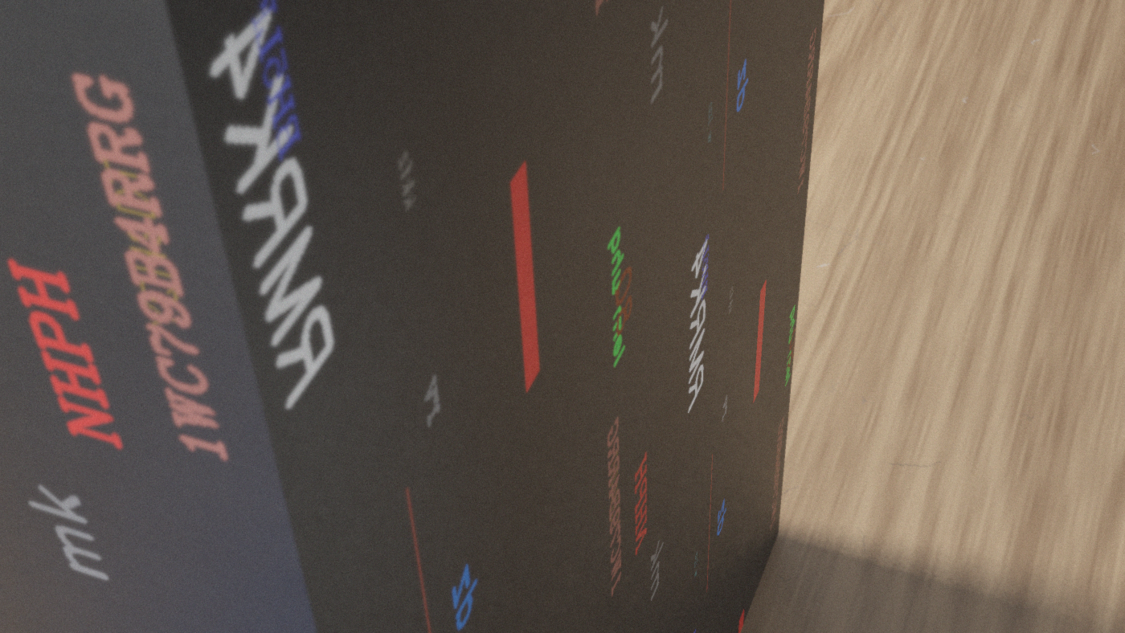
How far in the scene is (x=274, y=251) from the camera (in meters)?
0.121

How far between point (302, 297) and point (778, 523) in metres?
0.294

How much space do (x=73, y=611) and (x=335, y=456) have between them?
40 millimetres

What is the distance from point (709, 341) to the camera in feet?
0.903

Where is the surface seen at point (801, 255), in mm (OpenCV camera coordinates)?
(52, -13, 344)

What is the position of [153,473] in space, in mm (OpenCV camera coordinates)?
(-35, 14, 138)

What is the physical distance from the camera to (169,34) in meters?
0.101

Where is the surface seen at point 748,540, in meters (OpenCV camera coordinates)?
(0.043, 0.051, 0.367)

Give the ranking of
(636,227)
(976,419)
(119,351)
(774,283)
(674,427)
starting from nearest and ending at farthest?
(119,351)
(636,227)
(674,427)
(774,283)
(976,419)

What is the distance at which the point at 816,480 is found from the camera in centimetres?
42.3

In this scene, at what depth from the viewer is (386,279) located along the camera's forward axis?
0.141 m

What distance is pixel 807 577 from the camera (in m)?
0.400

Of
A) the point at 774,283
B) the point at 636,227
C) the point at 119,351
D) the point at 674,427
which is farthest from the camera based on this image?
the point at 774,283

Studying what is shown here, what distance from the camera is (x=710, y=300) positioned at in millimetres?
269

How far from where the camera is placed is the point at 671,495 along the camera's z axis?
276 millimetres

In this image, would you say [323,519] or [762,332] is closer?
[323,519]

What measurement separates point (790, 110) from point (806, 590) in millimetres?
149

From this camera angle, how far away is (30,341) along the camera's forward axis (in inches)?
5.17

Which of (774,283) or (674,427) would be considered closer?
(674,427)

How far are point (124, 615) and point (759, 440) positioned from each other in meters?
0.210

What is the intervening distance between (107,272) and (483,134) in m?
0.046

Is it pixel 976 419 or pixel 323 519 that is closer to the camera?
pixel 323 519

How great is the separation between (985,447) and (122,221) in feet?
1.143
